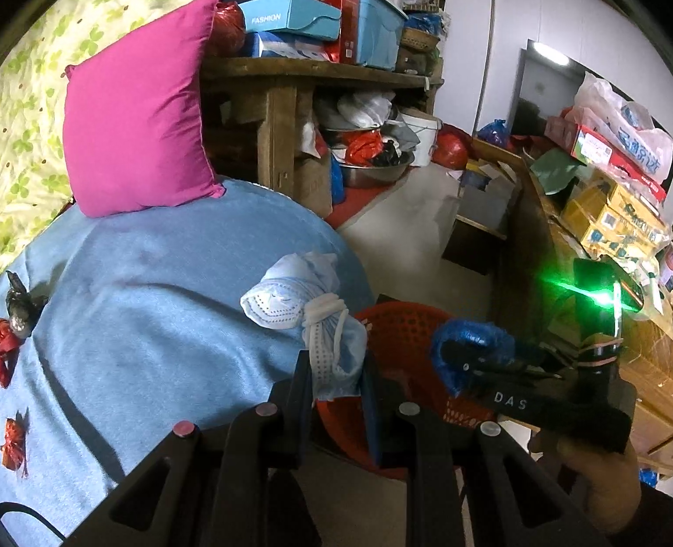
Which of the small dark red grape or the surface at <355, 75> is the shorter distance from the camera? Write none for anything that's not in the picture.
none
the blue blanket at pixel <158, 296> further than 10 centimeters from cam
Write none for anything that's not in the picture.
Yes.
So how far away from us is the blue bag at pixel <469, 339> in this picture? Give it in centimetres. Write none for anything that's not in the picture.
19.4 centimeters.
Find the depth of the magenta pillow. Give it in centimetres. Write none for anything that's not in the picture.
27.1 centimeters.
does the surface at <354, 138> sit closer to the lens than the surface at <445, 175> does
Yes.
